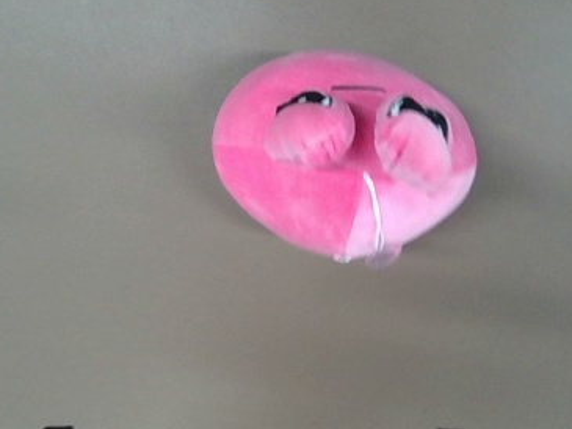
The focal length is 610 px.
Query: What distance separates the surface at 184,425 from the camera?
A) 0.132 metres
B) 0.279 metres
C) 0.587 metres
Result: C
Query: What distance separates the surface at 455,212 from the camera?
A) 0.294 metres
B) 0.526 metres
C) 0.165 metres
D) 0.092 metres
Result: B
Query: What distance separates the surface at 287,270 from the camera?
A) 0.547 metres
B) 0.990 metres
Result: A
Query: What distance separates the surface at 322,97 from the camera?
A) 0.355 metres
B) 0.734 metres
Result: A
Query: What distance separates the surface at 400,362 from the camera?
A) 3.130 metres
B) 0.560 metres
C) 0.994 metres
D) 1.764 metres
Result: B
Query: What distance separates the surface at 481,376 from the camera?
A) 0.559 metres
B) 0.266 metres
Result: A
